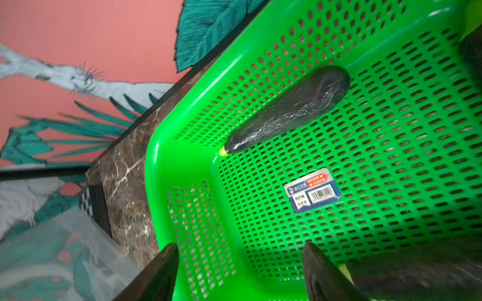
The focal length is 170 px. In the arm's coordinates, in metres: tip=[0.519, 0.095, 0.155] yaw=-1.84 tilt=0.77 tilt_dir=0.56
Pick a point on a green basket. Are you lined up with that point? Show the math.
Green basket: pixel (397, 141)
Spot straight below the gripper: (303, 203)
Gap right in the picture ≈ 0.085 m
Gap up in the picture ≈ 0.066 m
Picture right, in the arm's axes = (cos(yaw), sin(yaw)) = (cos(-1.84), sin(-1.84)) = (-0.266, -0.964)
Picture up, in the arm's axes = (-sin(yaw), cos(yaw)) = (0.964, -0.266)
Move = gap right × picture right + gap up × picture up = 0.085 × (-0.266, -0.964) + 0.066 × (0.964, -0.266) = (0.041, -0.099) m
Target = tip + move = (0.519, 0.095) + (0.041, -0.099) = (0.560, -0.004) m
Length of the move = √(0.041² + (-0.099)²) = 0.107 m
Lined up (within 0.02 m)? 0.107 ≥ 0.02, so no
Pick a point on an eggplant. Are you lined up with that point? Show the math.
Eggplant: pixel (313, 96)
Spot straight below the gripper: (303, 203)
Gap right in the picture ≈ 0.021 m
Gap up in the picture ≈ 0.105 m
Picture right, in the arm's axes = (cos(yaw), sin(yaw)) = (cos(-1.84), sin(-1.84)) = (-0.266, -0.964)
Picture up, in the arm's axes = (-sin(yaw), cos(yaw)) = (0.964, -0.266)
Move = gap right × picture right + gap up × picture up = 0.021 × (-0.266, -0.964) + 0.105 × (0.964, -0.266) = (0.096, -0.048) m
Target = tip + move = (0.519, 0.095) + (0.096, -0.048) = (0.615, 0.047) m
Length of the move = √(0.096² + (-0.048)²) = 0.107 m
Lined up (within 0.02 m)? 0.107 ≥ 0.02, so no
